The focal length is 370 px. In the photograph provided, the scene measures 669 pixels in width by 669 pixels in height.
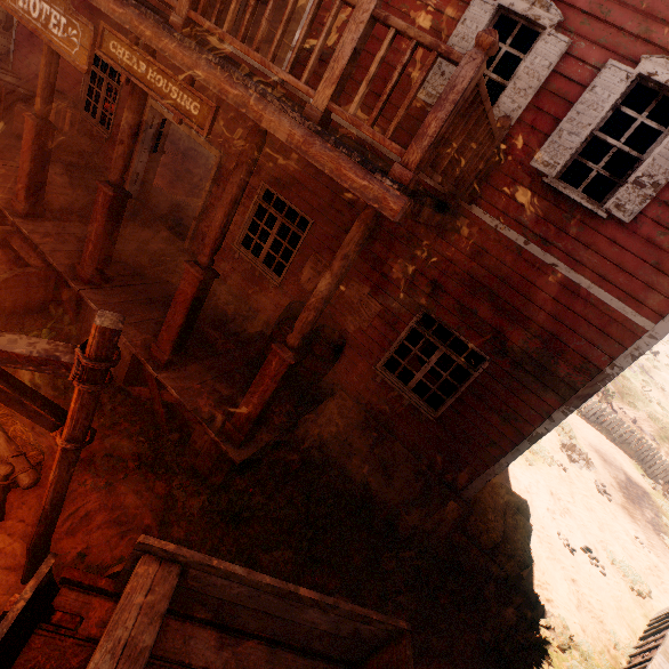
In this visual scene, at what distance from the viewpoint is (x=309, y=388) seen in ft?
22.4

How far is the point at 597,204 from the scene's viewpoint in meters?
4.86

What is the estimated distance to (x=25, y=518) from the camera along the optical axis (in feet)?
13.3

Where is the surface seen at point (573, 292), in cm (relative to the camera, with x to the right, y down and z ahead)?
(342, -60, 520)

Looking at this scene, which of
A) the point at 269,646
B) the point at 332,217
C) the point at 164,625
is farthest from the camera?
the point at 332,217

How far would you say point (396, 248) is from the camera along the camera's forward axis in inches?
246

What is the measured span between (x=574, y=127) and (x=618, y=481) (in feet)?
48.1

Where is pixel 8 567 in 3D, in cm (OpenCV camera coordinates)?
(-328, 235, 370)

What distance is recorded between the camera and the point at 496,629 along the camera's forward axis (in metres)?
6.02

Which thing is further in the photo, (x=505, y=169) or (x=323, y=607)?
(x=505, y=169)

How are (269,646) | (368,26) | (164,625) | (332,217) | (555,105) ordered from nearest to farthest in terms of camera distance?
(368,26), (164,625), (269,646), (555,105), (332,217)

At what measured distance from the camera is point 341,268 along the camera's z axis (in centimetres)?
382

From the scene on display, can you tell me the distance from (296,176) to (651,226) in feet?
18.0

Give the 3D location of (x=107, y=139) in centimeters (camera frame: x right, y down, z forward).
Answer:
(-560, -482, 902)

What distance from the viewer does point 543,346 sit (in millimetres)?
5522

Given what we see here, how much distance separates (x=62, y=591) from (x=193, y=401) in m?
2.48

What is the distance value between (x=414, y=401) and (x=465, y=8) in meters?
6.01

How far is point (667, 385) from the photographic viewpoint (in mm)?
23667

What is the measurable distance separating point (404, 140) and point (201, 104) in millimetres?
3405

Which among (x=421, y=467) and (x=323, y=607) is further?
(x=421, y=467)

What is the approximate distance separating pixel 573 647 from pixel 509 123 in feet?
28.6

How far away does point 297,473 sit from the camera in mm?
5825

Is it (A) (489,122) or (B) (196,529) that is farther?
(B) (196,529)
